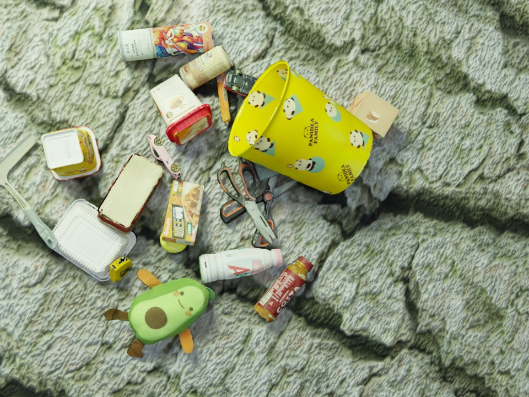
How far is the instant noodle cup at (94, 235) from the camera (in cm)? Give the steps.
Edges: (65, 211), (126, 255)
Actual size ≈ 17.3 cm
Size in the image = √((126 − 65)² + (255 − 211)²) = 75 px
Focal length ≈ 510 px
Distance = focal length × actual size / size in the image = 510 × 17.3 / 75 = 117.6 cm
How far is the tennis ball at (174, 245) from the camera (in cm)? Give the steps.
Edges: (159, 236), (184, 249)
Actual size ≈ 6.4 cm
Size in the image = √((184 − 159)² + (249 − 236)²) = 28 px
Distance = focal length × actual size / size in the image = 510 × 6.4 / 28 = 116.6 cm
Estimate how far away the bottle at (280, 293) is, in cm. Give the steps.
Edges: (308, 260), (261, 316)
Actual size ≈ 17.8 cm
Size in the image = √((308 − 261)² + (316 − 260)²) = 73 px
Distance = focal length × actual size / size in the image = 510 × 17.8 / 73 = 124.4 cm
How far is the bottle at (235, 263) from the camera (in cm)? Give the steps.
Edges: (199, 269), (282, 256)
Actual size ≈ 19.9 cm
Size in the image = √((282 − 199)² + (269 − 256)²) = 84 px
Distance = focal length × actual size / size in the image = 510 × 19.9 / 84 = 120.8 cm
